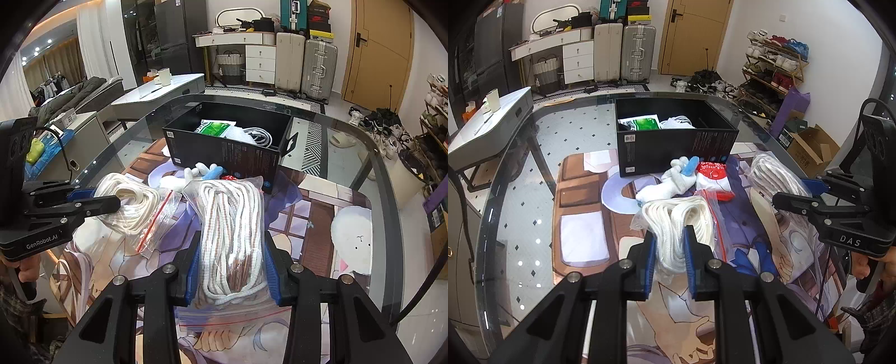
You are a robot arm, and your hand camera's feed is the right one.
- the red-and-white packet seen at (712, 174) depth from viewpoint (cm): 23.9
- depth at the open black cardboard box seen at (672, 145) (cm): 22.0
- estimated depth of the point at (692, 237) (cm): 10.2
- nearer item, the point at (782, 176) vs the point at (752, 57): point at (782, 176)
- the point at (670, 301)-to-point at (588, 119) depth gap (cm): 96.2
